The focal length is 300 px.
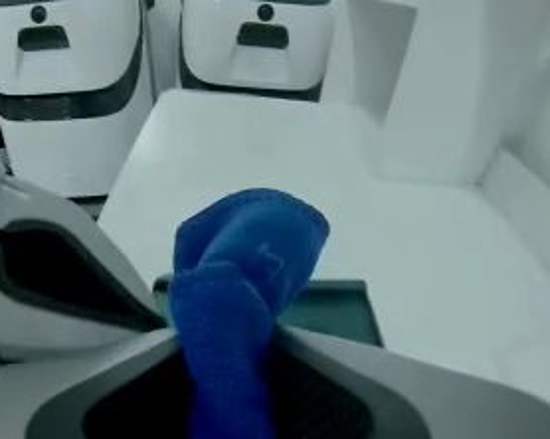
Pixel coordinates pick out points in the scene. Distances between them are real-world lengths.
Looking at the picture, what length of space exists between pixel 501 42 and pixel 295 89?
0.73 metres

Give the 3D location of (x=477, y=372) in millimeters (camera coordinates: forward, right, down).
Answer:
(239, 184, 142)

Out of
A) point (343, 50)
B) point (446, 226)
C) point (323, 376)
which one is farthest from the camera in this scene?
point (343, 50)

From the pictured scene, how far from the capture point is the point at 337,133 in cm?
54.2

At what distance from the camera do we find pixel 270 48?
861 mm

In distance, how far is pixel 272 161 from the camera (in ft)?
1.45

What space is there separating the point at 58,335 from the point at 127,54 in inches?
39.79

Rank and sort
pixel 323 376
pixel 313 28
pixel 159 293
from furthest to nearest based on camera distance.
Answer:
pixel 313 28, pixel 159 293, pixel 323 376

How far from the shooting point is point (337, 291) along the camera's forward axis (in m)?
0.19

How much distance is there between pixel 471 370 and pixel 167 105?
61.1 cm

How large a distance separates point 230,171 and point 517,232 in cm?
44.4

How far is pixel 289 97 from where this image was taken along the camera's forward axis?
0.98m

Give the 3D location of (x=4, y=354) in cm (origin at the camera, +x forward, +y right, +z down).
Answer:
(8.2, -9.7, 5.4)

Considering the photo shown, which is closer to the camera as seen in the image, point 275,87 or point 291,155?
point 291,155

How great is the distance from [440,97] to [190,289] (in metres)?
0.42

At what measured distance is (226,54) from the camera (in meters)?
0.85

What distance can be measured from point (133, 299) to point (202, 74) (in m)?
0.94

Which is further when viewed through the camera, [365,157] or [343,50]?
[343,50]

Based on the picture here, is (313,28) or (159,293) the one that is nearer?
(159,293)

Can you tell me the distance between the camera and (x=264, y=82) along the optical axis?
3.027 ft

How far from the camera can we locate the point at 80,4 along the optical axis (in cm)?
60.8

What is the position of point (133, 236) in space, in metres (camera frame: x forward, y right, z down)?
(0.295, -0.148, 0.020)

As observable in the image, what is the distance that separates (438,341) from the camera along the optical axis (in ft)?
0.85
